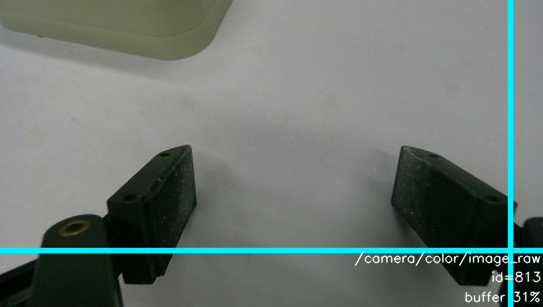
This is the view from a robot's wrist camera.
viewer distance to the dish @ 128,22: 12.1 cm
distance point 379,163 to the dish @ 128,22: 12.3 cm
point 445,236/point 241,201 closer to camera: point 445,236
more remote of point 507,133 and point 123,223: point 507,133
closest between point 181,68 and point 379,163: point 379,163
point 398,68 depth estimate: 13.5 cm
